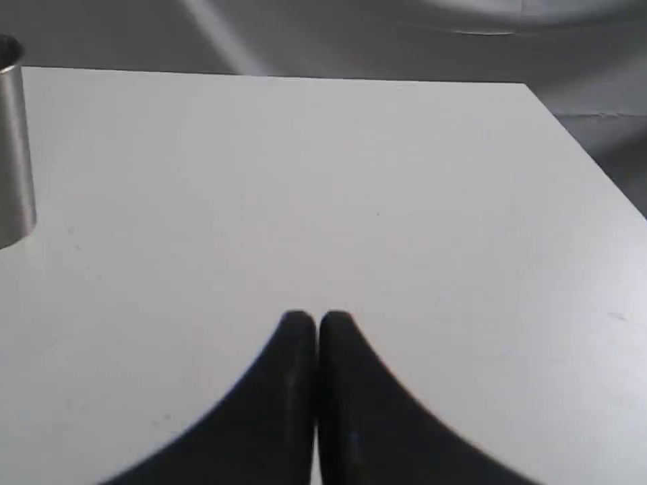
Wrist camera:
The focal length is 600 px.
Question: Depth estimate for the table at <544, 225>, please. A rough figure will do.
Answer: The camera is 489 millimeters from the table at <544, 225>.

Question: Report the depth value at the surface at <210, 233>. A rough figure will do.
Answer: Maybe 425 millimeters.

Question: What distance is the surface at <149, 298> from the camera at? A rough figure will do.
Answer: Looks like 365 millimeters.

